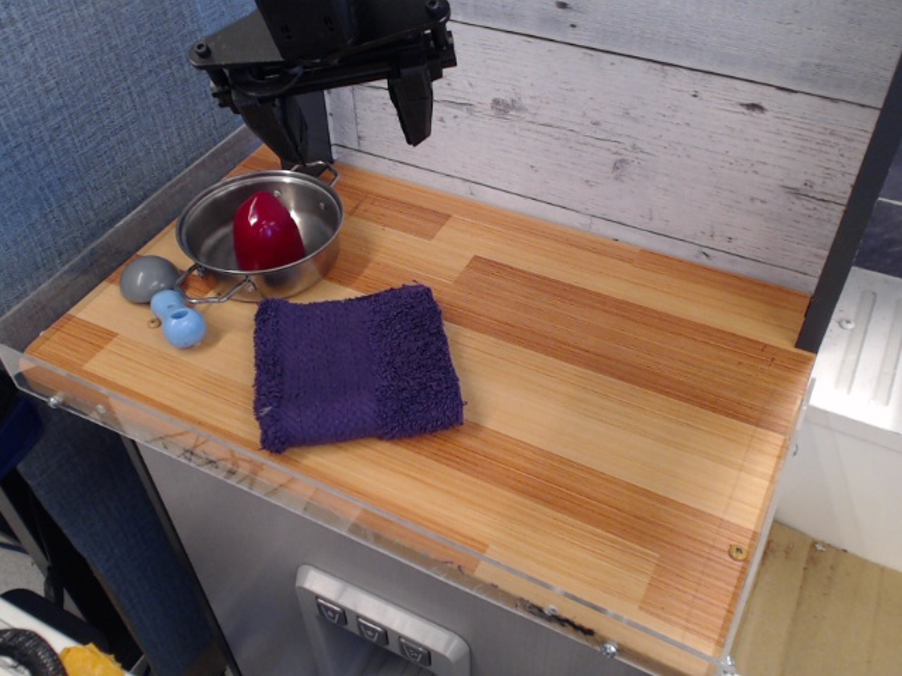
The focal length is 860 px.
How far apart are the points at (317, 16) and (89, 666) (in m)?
0.232
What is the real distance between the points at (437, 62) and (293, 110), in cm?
7.8
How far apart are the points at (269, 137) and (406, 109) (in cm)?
6.1
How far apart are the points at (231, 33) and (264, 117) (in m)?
0.035
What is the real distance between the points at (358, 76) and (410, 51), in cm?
2.6
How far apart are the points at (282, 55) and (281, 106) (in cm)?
4.7
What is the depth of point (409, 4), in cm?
33.4
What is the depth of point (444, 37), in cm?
34.8
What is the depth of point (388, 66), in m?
0.349
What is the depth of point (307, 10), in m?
0.308
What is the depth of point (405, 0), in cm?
33.5
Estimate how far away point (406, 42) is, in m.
0.341
